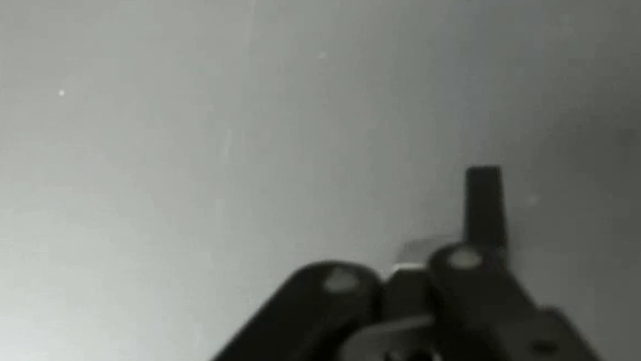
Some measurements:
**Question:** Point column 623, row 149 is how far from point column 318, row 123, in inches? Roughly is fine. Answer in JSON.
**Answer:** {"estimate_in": 3}

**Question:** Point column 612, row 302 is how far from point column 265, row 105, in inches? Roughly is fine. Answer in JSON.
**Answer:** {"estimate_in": 5}

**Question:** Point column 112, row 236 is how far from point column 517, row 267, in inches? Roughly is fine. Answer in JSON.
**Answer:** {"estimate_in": 5}

